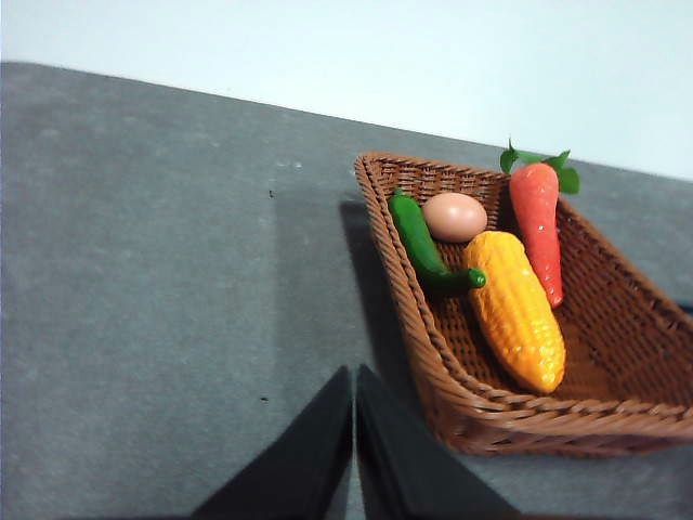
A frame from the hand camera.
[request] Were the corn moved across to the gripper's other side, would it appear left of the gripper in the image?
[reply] yes
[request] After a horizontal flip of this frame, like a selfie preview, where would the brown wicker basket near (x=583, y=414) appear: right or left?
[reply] left
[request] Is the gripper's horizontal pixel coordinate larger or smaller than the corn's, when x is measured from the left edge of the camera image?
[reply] smaller
